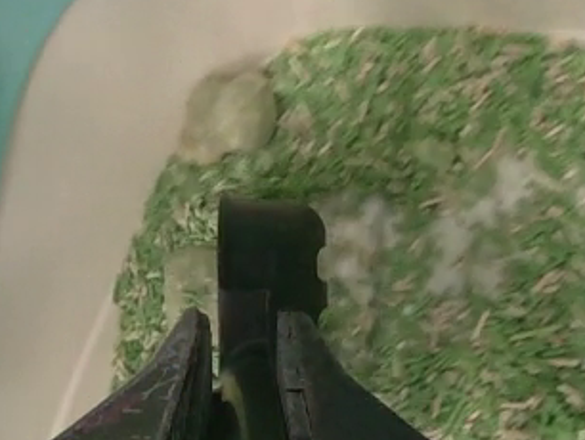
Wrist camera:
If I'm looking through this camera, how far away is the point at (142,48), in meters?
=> Approx. 0.236 m.
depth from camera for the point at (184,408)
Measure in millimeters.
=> Approx. 95 mm.
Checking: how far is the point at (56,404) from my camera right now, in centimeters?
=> Approx. 27.1 cm.
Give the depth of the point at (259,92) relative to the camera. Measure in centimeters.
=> Approx. 25.4 cm.
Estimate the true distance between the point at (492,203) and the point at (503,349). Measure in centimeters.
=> Approx. 4.4 cm.
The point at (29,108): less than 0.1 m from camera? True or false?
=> False.
